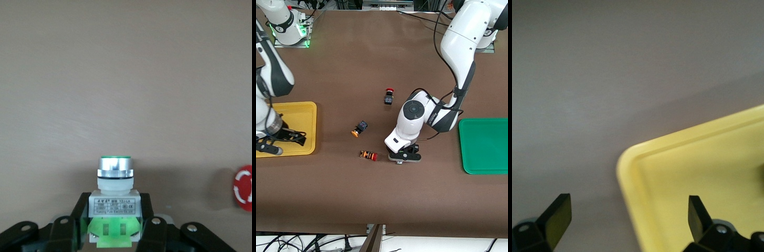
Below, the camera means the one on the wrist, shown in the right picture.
(1) Camera-wise, the spot at pixel column 525, row 205 or the spot at pixel column 746, row 86, which is closer?
Solution: The closer one is the spot at pixel column 746, row 86.
(2) Estimate the distance from the camera to the spot at pixel column 758, row 132. Report lengths in millimetres.
Solution: Looks like 269 mm.
(3) I wonder if the spot at pixel column 548, row 15 is further away from the camera than the spot at pixel column 544, row 233. Answer yes or no.
Solution: yes
